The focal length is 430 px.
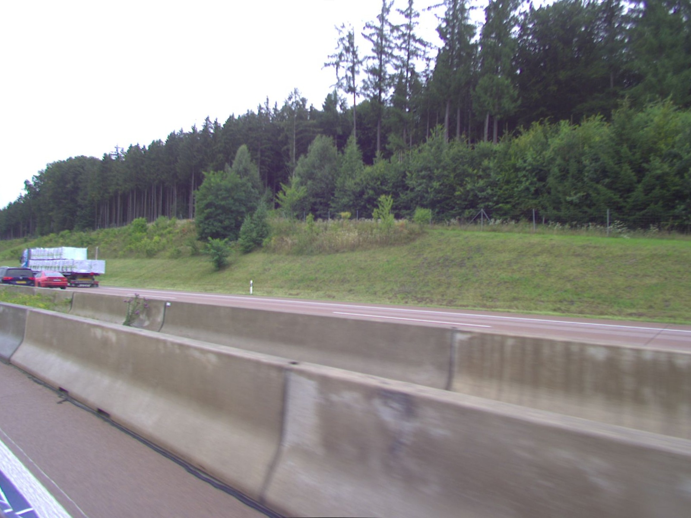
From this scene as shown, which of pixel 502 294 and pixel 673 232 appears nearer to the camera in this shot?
pixel 502 294

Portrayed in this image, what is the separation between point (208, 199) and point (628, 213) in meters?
43.5

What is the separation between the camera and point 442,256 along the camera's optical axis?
31989 millimetres

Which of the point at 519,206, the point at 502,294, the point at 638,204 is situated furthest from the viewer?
the point at 519,206

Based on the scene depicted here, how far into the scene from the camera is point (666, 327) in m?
13.3

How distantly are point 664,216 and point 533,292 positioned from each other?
46.9 feet

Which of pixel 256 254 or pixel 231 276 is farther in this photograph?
pixel 256 254

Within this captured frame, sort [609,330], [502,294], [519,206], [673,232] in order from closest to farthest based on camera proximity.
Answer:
[609,330]
[502,294]
[673,232]
[519,206]

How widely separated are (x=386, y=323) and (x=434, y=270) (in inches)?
727

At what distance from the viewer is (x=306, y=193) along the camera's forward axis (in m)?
58.2

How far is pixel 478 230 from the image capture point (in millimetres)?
37368

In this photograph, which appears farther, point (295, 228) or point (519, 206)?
point (295, 228)

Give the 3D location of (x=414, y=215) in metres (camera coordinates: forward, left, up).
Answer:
(38.66, -6.12, 3.75)

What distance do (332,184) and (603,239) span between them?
36.3 metres

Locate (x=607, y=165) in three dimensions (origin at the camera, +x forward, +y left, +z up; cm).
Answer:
(3167, -1888, 658)

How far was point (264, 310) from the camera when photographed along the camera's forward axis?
16.6m

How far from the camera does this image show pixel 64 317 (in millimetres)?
10687

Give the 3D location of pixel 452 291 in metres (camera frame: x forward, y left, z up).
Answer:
(26.70, -6.58, -1.96)

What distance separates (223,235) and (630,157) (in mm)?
43374

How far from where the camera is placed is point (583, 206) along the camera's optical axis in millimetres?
33539

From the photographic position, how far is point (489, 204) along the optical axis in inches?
1536

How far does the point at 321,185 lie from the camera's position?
186ft

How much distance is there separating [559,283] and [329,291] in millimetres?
15394
